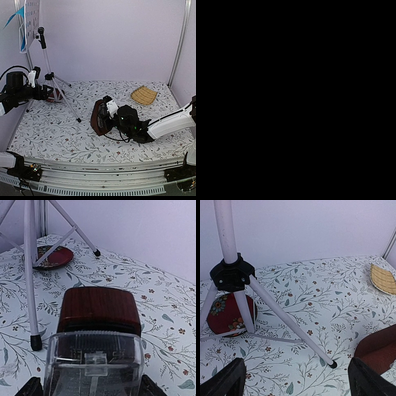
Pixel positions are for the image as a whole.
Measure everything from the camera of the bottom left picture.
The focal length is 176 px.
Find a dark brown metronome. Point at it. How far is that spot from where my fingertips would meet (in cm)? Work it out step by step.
Where the fingertips would meet: pixel (88, 385), depth ≈ 9.3 cm
Dark brown metronome: pixel (98, 309), depth ≈ 7.8 cm
Forward = object depth − fingertip depth = 7.8 − 9.3 = -1.5 cm
Right of the fingertips ≈ 0.4 cm
Down from the fingertips ≈ -4.6 cm
Total distance = √(forward² + right² + down²) = √((-1.5)² + 0.4² + (-4.6)²) = 4.9 cm
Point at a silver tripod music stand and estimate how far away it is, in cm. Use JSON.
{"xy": [28, 251], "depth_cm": 27.9}
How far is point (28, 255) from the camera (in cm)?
28.0
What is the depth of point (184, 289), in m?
0.45
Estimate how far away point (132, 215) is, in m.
0.50
